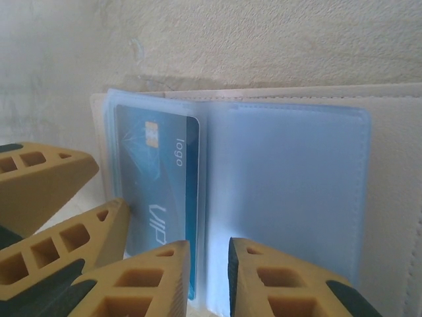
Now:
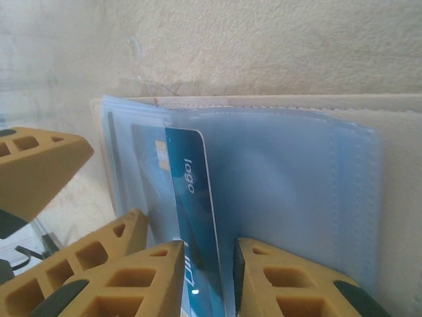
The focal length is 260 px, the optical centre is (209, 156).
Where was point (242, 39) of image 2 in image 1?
[244, 43]
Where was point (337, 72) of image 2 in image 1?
[324, 70]
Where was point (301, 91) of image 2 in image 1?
[294, 86]
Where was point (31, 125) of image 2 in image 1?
[3, 128]
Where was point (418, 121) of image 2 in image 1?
[385, 106]
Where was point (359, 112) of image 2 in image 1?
[341, 101]
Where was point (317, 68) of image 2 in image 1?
[307, 67]
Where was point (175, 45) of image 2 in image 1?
[179, 48]
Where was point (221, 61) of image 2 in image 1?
[223, 61]
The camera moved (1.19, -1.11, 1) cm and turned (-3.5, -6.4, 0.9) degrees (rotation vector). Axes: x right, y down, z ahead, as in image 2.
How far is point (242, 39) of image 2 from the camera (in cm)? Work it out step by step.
In image 1: (244, 43)
Lens distortion: small
Corrected for the turn = (244, 43) rotated by (3.5, 6.4, -0.9) degrees = (274, 20)
Shift in x = 274 - 242 = 32 px
Pixels from centre = 274 - 209 = 65 px
Depth = (focal length * move right - pixels from centre * move ahead) / shift = (260 * 1.19 - 65 * 1) / 32 = (309.4 - 65) / 32 = 244.4 / 32 = 7.6 cm
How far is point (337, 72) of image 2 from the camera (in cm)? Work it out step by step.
In image 1: (324, 70)
Lens distortion: small
Corrected for the turn = (324, 70) rotated by (3.5, 6.4, -0.9) degrees = (362, 44)
Shift in y = 44 - 72 = -28 px
Pixels from centre = 44 - 156 = -112 px
Depth = (focal length * move down - pixels from centre * move ahead) / shift = (260 * (-1.11) - (-112) * 1) / (-28) = (-288.6 - (-112)) / (-28) = -176.6 / (-28) = 6.3 cm
